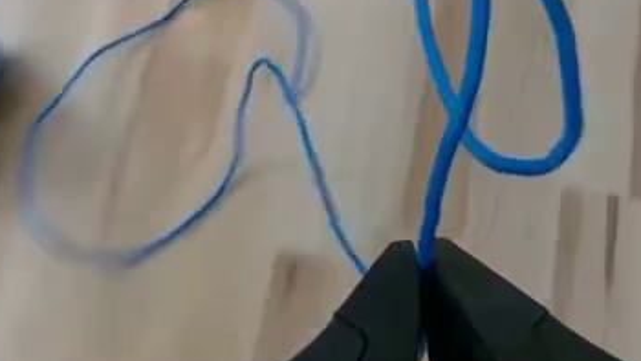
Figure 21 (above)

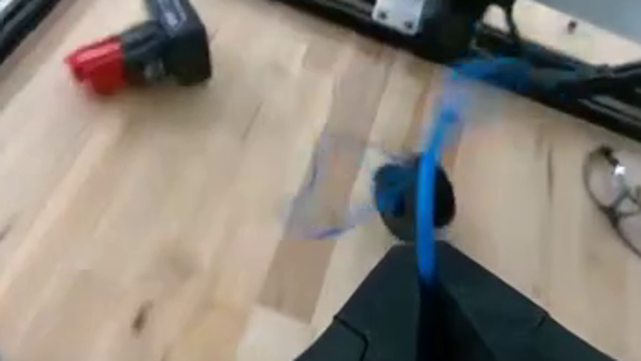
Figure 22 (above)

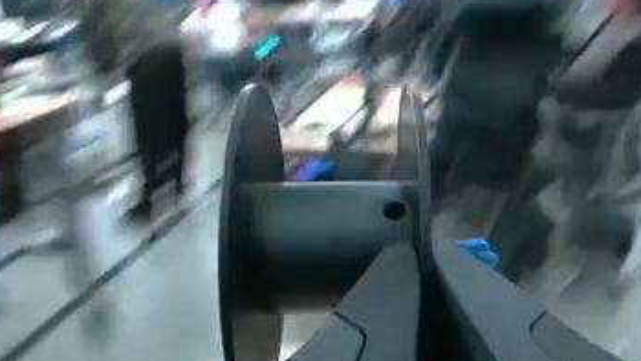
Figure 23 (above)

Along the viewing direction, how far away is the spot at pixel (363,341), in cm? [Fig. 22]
Around 6.8 centimeters.
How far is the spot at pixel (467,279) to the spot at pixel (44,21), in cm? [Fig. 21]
33.0 centimeters or so.
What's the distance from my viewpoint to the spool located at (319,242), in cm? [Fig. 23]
Depth: 12.1 centimeters.
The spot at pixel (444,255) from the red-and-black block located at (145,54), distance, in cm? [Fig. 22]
Around 44.4 centimeters, point to point.
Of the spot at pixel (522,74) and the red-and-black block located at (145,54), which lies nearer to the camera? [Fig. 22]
It looks like the red-and-black block located at (145,54) is nearer.
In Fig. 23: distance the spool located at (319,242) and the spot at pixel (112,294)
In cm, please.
Estimated: 283.6 centimeters.
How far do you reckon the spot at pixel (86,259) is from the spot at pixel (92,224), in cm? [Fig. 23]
Looks like 106.6 centimeters.
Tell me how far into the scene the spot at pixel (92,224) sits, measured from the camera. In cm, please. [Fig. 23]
I'd say 346.5 centimeters.
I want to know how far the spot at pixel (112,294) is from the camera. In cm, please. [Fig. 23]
It's 275.2 centimeters away.
